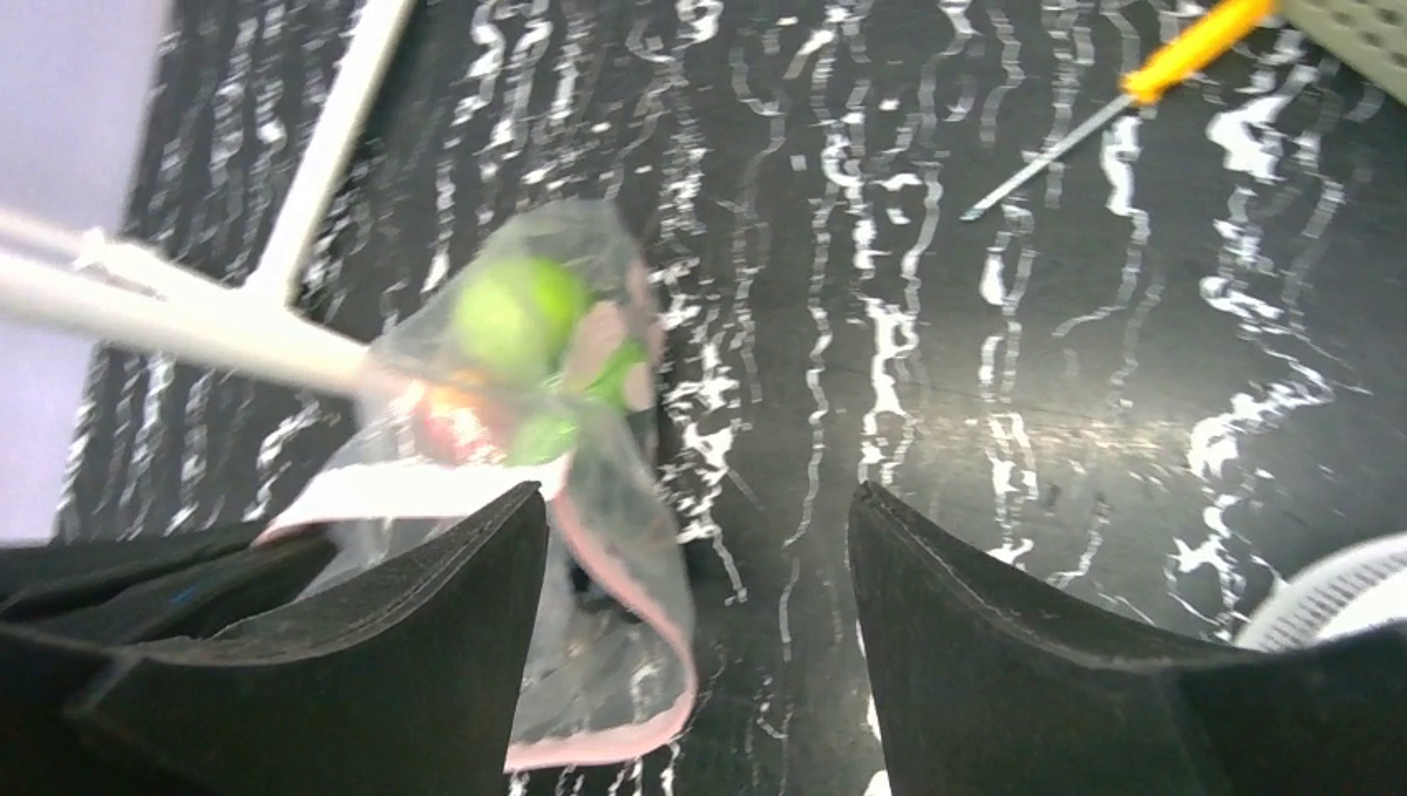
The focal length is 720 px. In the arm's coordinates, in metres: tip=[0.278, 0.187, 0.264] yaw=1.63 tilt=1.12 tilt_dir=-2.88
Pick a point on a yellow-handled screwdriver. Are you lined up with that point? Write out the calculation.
Yellow-handled screwdriver: pixel (1160, 70)
Where the gripper would land if lowered vertically: (881, 529)
Error right in the picture ≈ 0.151 m
Error up in the picture ≈ 0.217 m
Picture right, in the arm's axes = (cos(yaw), sin(yaw)) = (cos(1.63), sin(1.63)) = (-0.059, 0.998)
Picture up, in the arm's axes = (-sin(yaw), cos(yaw)) = (-0.998, -0.059)
Move = error right * picture right + error up * picture up = 0.151 * (-0.059, 0.998) + 0.217 * (-0.998, -0.059) = (-0.225, 0.138) m
Goal = tip + move = (0.278, 0.187) + (-0.225, 0.138) = (0.053, 0.325) m
Distance to move = sqrt((-0.225)^2 + 0.138^2) = 0.264 m
Lined up (within 0.02 m)? 0.264 >= 0.02, so no
